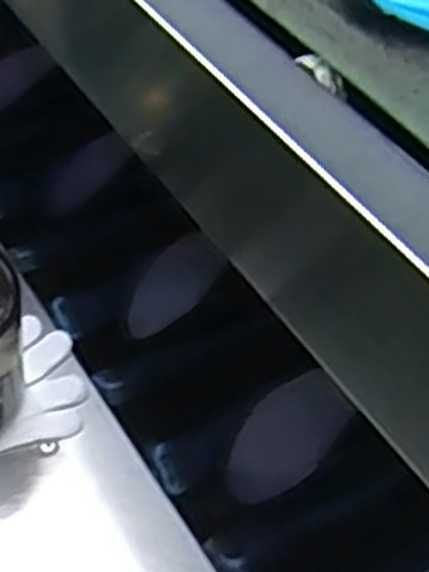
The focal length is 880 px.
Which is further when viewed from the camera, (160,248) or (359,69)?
(160,248)

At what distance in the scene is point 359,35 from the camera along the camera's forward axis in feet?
1.428

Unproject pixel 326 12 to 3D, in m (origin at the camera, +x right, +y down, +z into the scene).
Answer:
(0.058, -0.141, 0.450)

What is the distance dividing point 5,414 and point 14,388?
2.3 cm

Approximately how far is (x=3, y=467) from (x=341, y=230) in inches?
13.73

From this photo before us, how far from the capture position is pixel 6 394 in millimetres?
733

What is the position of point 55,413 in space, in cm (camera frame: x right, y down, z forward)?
(-13.4, 10.6, 73.9)

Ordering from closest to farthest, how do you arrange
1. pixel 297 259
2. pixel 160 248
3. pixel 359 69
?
pixel 359 69 < pixel 297 259 < pixel 160 248

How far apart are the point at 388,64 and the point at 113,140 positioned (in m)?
0.588

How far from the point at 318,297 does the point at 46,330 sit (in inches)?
9.72

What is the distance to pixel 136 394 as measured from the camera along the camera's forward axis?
0.817m

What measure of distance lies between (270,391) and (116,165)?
0.328m

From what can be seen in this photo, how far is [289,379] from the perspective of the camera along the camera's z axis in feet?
2.617

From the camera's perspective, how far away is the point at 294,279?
0.798 m

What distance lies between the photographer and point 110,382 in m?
0.825

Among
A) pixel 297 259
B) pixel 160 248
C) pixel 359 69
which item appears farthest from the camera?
pixel 160 248

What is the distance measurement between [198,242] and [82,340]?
15.1cm

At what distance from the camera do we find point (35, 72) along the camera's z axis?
1.009 m

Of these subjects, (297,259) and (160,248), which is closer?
(297,259)

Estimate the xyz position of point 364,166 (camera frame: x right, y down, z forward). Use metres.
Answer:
(0.062, -0.050, 0.368)

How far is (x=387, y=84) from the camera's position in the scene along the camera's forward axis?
413 mm

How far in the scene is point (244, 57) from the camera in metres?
0.411
